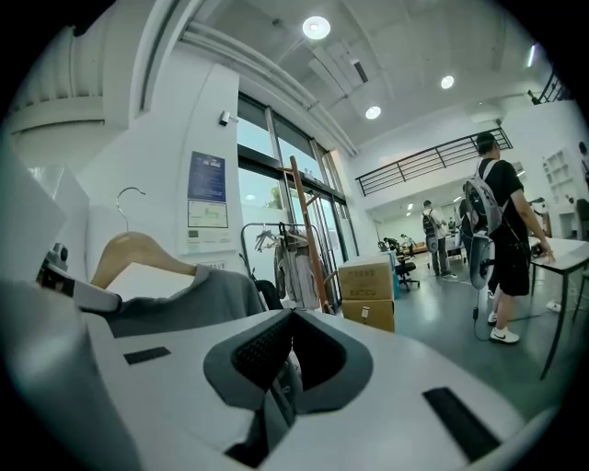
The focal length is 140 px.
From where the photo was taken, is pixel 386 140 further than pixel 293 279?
Yes

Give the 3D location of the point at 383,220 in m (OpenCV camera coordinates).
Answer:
(3.646, -0.716, 5.152)

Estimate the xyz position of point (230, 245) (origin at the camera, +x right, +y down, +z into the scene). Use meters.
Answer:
(-0.493, 0.058, 1.000)

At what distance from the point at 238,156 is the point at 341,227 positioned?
281.9 centimetres

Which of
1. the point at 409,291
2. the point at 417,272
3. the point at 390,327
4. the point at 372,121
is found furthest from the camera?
the point at 372,121

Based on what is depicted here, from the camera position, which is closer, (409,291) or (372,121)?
(409,291)

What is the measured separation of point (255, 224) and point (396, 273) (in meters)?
3.15

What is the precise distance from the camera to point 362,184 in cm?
483.1

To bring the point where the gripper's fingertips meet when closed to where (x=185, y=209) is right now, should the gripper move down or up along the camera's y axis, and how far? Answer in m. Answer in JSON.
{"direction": "up", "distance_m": 0.248}

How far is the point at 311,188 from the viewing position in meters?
2.72

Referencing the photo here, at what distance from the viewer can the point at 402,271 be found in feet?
8.49

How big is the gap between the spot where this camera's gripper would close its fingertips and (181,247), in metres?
0.96

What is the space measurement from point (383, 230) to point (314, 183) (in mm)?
4161

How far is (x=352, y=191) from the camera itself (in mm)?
4071

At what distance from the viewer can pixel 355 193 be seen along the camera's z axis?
4.33m

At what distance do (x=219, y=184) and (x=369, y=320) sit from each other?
5.085 ft

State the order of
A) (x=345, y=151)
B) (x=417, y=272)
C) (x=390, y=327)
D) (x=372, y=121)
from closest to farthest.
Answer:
(x=390, y=327) < (x=417, y=272) < (x=372, y=121) < (x=345, y=151)

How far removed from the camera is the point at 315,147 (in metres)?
3.65

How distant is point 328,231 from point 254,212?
1.61 m

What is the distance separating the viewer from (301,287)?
139.4 centimetres

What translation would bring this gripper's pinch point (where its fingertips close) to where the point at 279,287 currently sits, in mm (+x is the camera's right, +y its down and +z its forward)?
(-169, 503, 1380)

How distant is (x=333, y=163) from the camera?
14.142ft

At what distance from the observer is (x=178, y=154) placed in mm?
793

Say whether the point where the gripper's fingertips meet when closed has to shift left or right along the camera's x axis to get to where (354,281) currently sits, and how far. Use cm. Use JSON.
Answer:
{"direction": "right", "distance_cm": 43.5}

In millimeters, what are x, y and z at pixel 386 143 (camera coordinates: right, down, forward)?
(3400, -3510, 4053)

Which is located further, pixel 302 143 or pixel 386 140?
pixel 386 140

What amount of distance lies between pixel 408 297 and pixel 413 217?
3948mm
